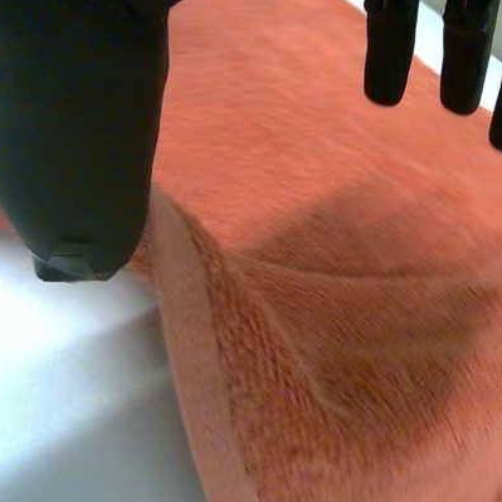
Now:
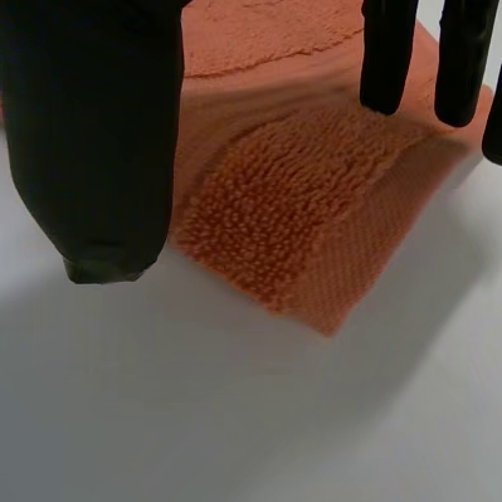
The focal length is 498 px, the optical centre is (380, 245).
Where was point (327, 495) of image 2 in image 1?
out of view
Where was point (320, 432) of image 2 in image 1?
out of view
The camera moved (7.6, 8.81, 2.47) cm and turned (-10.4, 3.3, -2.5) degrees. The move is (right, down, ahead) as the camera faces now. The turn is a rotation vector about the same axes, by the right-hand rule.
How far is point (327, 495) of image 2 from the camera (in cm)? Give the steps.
Same point in image 1: out of view, so can't triangulate
Depth ≈ 11.3 cm
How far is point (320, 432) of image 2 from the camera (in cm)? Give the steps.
Same point in image 1: out of view, so can't triangulate
Depth ≈ 12.1 cm
